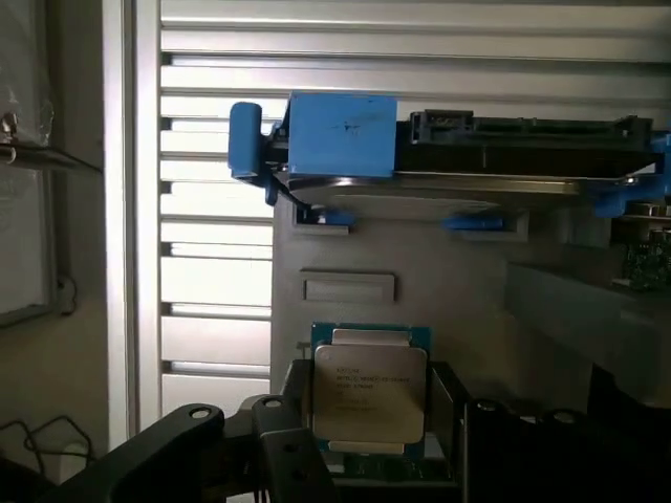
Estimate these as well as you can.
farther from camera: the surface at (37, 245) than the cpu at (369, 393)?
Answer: Yes
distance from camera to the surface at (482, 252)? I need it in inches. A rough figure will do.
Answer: About 10 inches.
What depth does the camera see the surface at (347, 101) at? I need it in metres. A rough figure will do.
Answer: Around 0.10 metres.
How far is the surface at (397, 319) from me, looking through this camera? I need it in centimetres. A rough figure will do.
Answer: About 26 centimetres.
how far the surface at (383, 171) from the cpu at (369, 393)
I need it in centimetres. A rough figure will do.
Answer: My estimate is 8 centimetres.
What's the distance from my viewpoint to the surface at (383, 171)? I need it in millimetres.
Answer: Roughly 98 millimetres.
